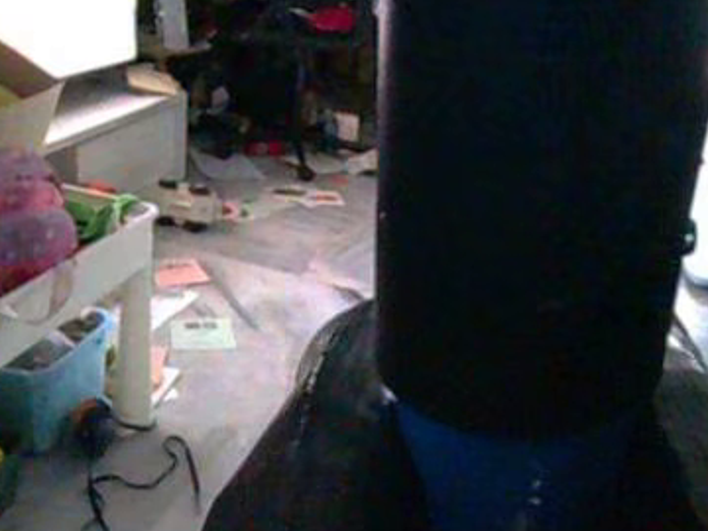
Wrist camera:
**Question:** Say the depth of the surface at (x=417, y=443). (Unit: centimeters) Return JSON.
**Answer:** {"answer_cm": 6.5}

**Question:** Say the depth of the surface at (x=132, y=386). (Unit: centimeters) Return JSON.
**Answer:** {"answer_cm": 133.1}

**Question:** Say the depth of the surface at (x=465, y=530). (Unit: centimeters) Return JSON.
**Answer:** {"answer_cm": 6.6}

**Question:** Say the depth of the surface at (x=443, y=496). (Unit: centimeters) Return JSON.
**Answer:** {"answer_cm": 6.6}

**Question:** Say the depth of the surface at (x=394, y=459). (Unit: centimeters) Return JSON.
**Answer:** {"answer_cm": 6.5}

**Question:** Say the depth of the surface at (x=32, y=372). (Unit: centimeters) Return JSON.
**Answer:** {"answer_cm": 122.2}

